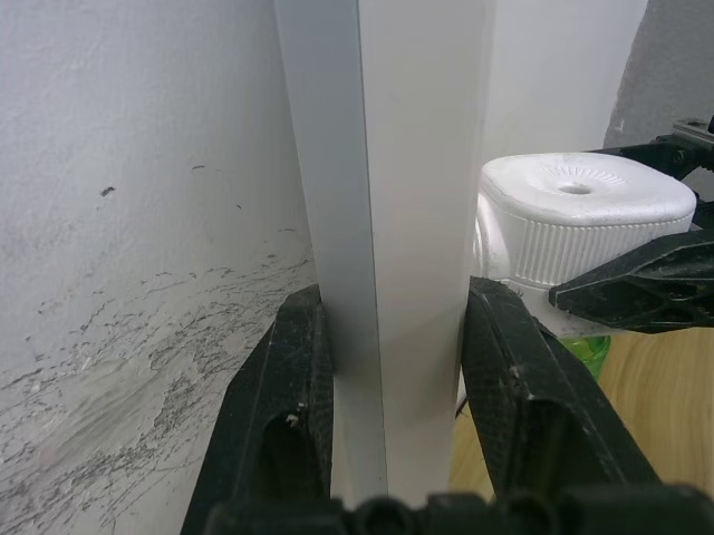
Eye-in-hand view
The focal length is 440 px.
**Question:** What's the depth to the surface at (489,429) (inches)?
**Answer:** 2.9 in

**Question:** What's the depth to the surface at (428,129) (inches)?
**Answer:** 2.6 in

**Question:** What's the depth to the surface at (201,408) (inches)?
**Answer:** 7.3 in

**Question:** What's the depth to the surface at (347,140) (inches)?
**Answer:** 2.5 in

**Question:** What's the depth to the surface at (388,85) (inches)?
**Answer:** 2.4 in

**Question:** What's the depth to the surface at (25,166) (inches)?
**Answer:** 3.5 in

